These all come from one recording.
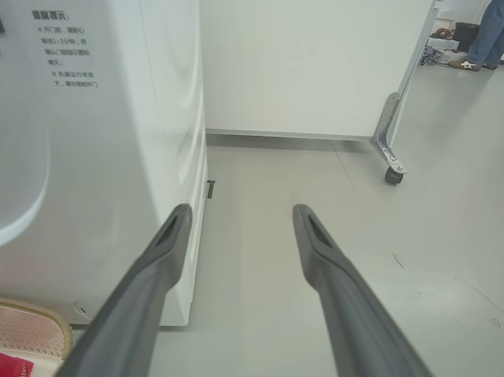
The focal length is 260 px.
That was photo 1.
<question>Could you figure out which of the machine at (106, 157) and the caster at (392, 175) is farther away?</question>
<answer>the caster</answer>
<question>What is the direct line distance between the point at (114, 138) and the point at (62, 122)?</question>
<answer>around 0.037 meters</answer>
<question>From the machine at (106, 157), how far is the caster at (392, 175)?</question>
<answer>around 0.802 meters</answer>
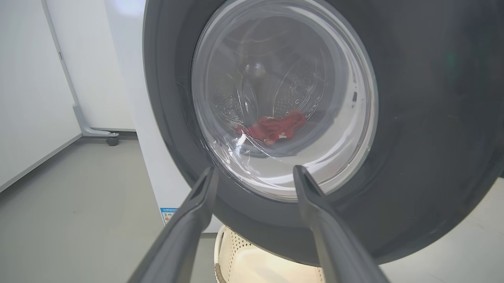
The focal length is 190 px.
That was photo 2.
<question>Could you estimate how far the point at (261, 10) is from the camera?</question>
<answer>around 0.330 meters</answer>
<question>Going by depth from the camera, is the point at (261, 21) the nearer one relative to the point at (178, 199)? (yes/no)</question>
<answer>yes</answer>
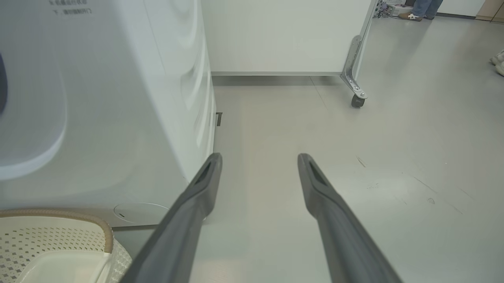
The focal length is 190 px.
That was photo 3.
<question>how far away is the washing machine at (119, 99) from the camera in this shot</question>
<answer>around 0.187 meters</answer>
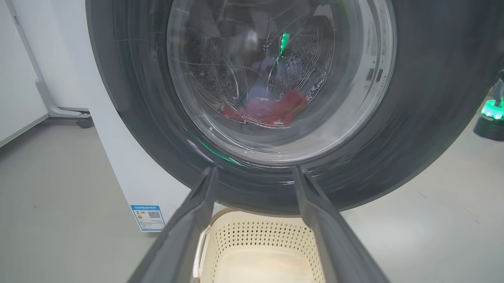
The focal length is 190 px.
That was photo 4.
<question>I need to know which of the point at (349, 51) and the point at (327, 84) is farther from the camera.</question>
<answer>the point at (327, 84)</answer>
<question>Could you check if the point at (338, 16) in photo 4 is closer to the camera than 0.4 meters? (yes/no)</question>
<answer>yes</answer>
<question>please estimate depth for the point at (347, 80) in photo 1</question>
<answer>around 0.764 meters</answer>
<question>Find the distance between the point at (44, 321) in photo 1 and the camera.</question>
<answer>around 0.301 meters</answer>
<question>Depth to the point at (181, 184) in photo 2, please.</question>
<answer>around 0.463 meters</answer>
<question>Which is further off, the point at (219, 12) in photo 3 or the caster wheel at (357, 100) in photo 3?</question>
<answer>the caster wheel at (357, 100) in photo 3</answer>
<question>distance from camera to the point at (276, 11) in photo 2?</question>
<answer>around 0.332 meters</answer>
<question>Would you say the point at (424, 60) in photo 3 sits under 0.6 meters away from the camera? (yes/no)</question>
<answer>no</answer>
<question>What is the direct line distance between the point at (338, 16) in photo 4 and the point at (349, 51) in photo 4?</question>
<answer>around 0.055 meters</answer>
